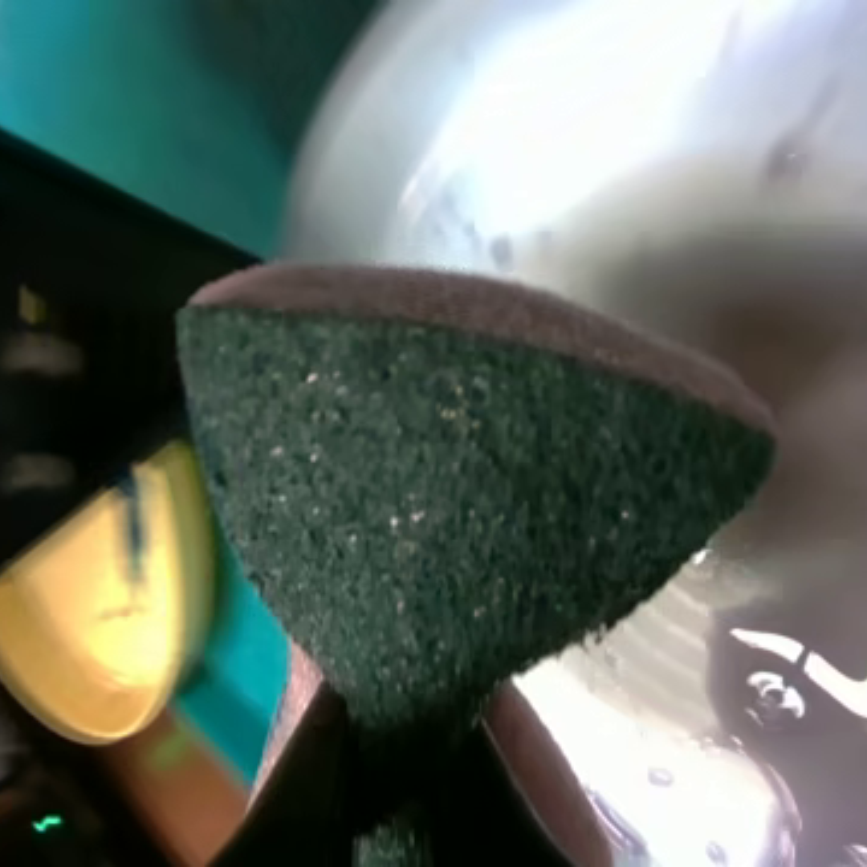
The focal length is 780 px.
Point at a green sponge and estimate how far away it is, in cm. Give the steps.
Pixel: (480, 458)
Edges: (250, 273), (582, 635)
Span in pixels = √((582 - 250)² + (635 - 273)²) = 491 px
Physical span ≈ 5.1 cm
Depth = focal length · physical span / span in pixels = 780 · 5.1 / 491 = 8.1 cm
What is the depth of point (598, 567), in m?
0.076
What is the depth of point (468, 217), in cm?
13.7
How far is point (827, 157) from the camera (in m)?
0.097
